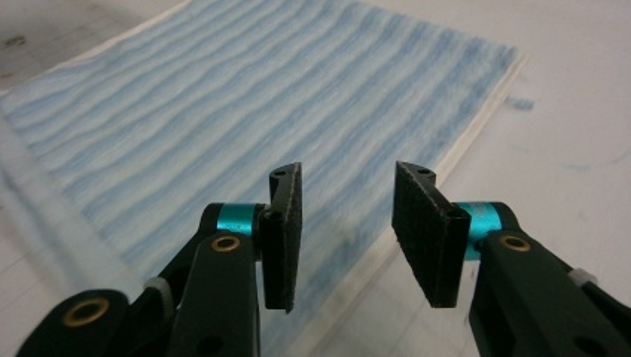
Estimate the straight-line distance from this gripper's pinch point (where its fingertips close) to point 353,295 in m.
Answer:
0.046

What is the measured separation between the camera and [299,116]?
0.196 metres

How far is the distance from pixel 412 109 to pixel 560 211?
89 mm

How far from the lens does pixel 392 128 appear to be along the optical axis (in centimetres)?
18.3

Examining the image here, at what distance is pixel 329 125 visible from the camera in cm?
18.9

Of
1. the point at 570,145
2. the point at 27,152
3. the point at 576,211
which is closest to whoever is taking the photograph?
the point at 576,211

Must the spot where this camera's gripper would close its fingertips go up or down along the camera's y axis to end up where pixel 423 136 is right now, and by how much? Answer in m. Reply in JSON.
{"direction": "up", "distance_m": 0.030}

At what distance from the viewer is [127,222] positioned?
163 millimetres

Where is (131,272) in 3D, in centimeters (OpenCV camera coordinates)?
(-8.3, 4.3, 14.6)

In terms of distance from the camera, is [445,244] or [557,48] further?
[557,48]

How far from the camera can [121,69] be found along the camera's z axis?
242 millimetres

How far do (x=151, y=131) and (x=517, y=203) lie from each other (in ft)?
0.676

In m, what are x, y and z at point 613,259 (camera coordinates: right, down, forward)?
(0.121, 0.033, 0.130)

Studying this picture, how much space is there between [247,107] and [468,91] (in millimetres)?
136

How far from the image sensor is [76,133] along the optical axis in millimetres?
206

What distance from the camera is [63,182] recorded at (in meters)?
0.183

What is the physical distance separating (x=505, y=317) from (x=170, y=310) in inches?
2.56

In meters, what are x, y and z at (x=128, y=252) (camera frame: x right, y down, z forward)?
(-0.089, 0.035, 0.153)

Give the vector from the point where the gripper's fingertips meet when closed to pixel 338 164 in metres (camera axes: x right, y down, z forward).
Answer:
(0.004, -0.014, 0.059)

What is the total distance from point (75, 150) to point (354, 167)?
0.170 metres

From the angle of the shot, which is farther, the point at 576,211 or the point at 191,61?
the point at 191,61

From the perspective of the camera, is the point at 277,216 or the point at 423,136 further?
the point at 423,136

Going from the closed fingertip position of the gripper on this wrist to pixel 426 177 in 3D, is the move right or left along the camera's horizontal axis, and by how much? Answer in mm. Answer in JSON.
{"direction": "right", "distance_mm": 22}

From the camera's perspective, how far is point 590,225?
0.457 ft

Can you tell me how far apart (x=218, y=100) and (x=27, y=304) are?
0.466ft

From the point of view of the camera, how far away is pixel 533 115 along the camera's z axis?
17.9cm

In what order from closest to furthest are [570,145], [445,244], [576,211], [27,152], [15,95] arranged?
[445,244]
[576,211]
[570,145]
[27,152]
[15,95]
